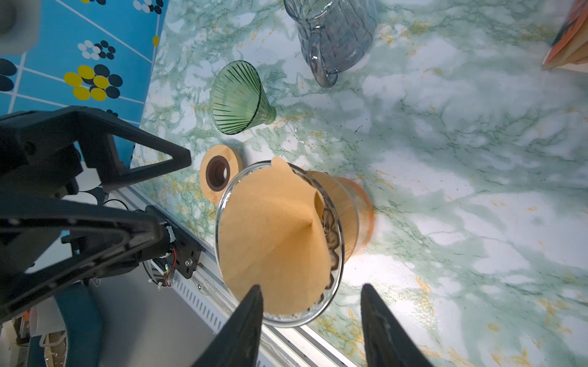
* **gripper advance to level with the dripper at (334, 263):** 34 millimetres
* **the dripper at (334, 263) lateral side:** right
